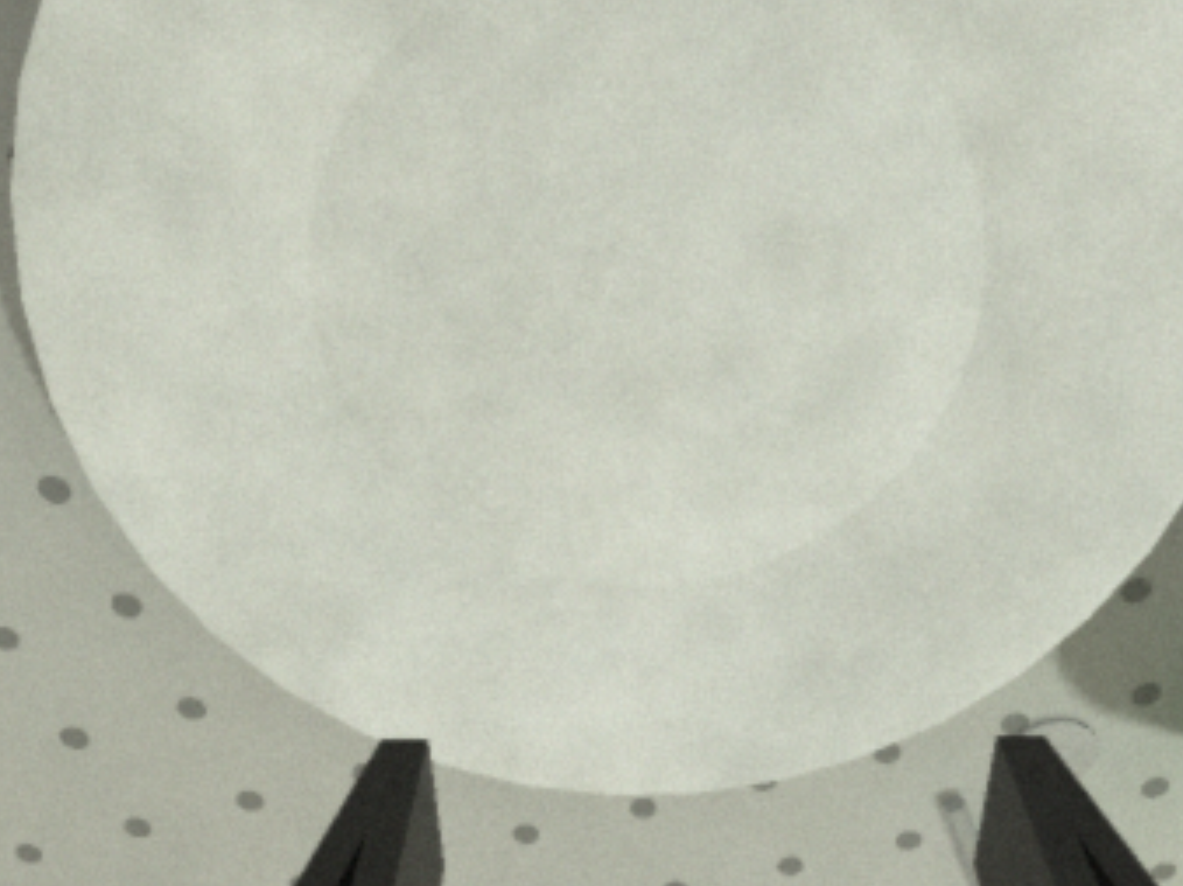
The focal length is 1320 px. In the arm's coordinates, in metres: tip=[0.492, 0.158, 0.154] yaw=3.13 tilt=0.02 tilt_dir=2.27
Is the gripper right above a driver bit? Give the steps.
Driver bit: at (964, 835)
Where the gripper would land: (655, 167)
Error right in the picture ~ 0.091 m
Error up in the picture ~ -0.198 m
Picture right, in the arm's axes = (cos(yaw), sin(yaw)) = (cos(3.13), sin(3.13)) = (-1.000, 0.012)
Picture up, in the arm's axes = (-sin(yaw), cos(yaw)) = (-0.012, -1.000)
Move = error right * picture right + error up * picture up = 0.091 * (-1.000, 0.012) + (-0.198) * (-0.012, -1.000) = (-0.089, 0.199) m
New position = tip + move = (0.492, 0.158) + (-0.089, 0.199) = (0.403, 0.357) m
Distance to move = sqrt((-0.089)**2 + 0.199**2) = 0.218 m
Lined up (within 0.02 m)? 0.218 >= 0.02, so no
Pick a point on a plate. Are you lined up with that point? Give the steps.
Plate: at (645, 236)
Where the gripper would land: (655, 167)
Error right in the picture ~ -0.002 m
Error up in the picture ~ -0.016 m
Picture right, in the arm's axes = (cos(yaw), sin(yaw)) = (cos(3.13), sin(3.13)) = (-1.000, 0.012)
Picture up, in the arm's axes = (-sin(yaw), cos(yaw)) = (-0.012, -1.000)
Move = error right * picture right + error up * picture up = -0.002 * (-1.000, 0.012) + (-0.016) * (-0.012, -1.000) = (0.002, 0.016) m
New position = tip + move = (0.492, 0.158) + (0.002, 0.016) = (0.494, 0.174) m
Distance to move = sqrt(0.002**2 + 0.016**2) = 0.016 m
Lined up (within 0.02 m)? 0.016 < 0.02, so yes
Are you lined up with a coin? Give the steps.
Coin: at (1069, 740)
Where the gripper would land: (655, 167)
Error right in the picture ~ 0.118 m
Error up in the picture ~ -0.166 m
Picture right, in the arm's axes = (cos(yaw), sin(yaw)) = (cos(3.13), sin(3.13)) = (-1.000, 0.012)
Picture up, in the arm's axes = (-sin(yaw), cos(yaw)) = (-0.012, -1.000)
Move = error right * picture right + error up * picture up = 0.118 * (-1.000, 0.012) + (-0.166) * (-0.012, -1.000) = (-0.116, 0.167) m
New position = tip + move = (0.492, 0.158) + (-0.116, 0.167) = (0.376, 0.325) m
Distance to move = sqrt((-0.116)**2 + 0.167**2) = 0.203 m
Lined up (within 0.02 m)? 0.203 >= 0.02, so no
